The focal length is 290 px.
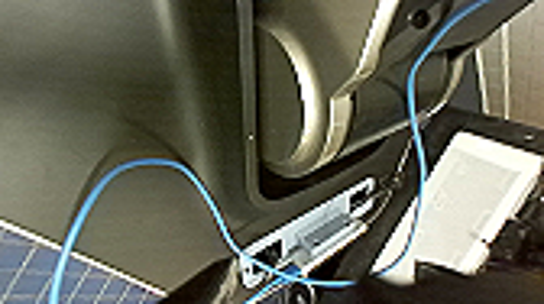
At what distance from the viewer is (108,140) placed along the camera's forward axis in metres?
0.188

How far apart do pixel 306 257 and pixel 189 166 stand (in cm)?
17.1

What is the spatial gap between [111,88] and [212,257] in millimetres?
166

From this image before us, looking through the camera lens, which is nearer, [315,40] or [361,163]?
[315,40]

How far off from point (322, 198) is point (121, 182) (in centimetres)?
22.2

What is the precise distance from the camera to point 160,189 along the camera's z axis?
21.8 centimetres

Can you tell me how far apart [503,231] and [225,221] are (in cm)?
90.8

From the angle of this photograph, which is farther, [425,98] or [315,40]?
[425,98]

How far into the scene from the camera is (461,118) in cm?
87.1

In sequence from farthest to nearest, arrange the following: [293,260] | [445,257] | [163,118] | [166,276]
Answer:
[445,257] > [293,260] > [166,276] > [163,118]

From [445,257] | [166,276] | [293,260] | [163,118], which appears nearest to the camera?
[163,118]

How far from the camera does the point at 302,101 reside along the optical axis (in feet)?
0.566

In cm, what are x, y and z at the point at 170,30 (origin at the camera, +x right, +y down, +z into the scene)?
(-6.5, -8.4, 18.9)

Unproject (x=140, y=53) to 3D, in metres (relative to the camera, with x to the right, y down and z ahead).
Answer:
(-0.081, -0.068, 0.184)

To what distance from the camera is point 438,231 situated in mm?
815

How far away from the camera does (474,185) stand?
80.0 centimetres

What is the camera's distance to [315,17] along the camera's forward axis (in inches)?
6.28

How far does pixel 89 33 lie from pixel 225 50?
0.078 metres

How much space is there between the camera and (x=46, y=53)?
0.513 feet

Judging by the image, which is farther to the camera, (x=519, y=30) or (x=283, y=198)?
(x=519, y=30)

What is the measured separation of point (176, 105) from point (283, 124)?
0.258 feet

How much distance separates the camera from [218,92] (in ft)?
0.668

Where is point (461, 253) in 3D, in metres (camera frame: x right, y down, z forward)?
(0.513, 0.252, 0.768)
